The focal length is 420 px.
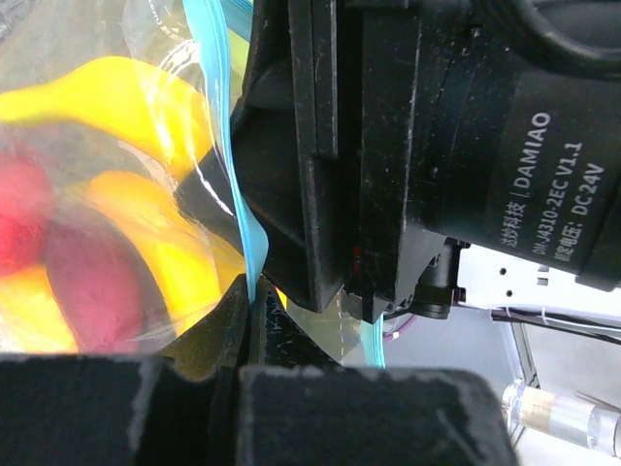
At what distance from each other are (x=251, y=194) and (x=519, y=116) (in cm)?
7.7

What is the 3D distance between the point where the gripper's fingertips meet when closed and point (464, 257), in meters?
0.277

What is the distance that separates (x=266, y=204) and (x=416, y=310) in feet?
1.064

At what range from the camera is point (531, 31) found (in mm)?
74

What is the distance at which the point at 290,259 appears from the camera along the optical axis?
0.415 ft

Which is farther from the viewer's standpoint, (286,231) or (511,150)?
(286,231)

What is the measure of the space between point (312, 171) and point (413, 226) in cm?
2.5

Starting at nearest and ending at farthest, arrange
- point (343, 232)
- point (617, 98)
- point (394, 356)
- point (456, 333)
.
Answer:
point (617, 98)
point (343, 232)
point (394, 356)
point (456, 333)

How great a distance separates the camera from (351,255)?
119mm

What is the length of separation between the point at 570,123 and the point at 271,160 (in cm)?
7.3

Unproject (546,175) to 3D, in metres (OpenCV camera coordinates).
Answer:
(0.042, -0.010, 0.077)

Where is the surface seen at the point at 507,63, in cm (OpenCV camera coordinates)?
(3.5, -3.0, 7.8)

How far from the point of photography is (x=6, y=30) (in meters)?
0.273

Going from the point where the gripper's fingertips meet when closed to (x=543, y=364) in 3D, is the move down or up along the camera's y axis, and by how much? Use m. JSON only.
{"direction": "down", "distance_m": 0.251}

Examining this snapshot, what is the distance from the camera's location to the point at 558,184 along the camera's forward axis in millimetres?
77

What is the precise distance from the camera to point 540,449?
2.603 ft

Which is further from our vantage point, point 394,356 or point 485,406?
point 394,356

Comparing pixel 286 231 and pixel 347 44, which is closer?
pixel 347 44

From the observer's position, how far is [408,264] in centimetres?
10.1

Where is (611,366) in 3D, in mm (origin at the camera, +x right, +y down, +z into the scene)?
(577, 257, 849)

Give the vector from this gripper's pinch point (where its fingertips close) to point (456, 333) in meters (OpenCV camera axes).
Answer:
(0.243, 0.137, 0.518)

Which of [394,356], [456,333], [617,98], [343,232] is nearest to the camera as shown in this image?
[617,98]

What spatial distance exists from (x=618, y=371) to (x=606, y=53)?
991 mm

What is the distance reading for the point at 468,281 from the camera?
377 mm

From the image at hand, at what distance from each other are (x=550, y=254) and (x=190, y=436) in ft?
0.243

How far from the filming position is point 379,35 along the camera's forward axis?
70 millimetres

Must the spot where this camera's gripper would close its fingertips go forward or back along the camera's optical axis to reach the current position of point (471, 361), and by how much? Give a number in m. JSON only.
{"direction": "forward", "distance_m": 0.549}
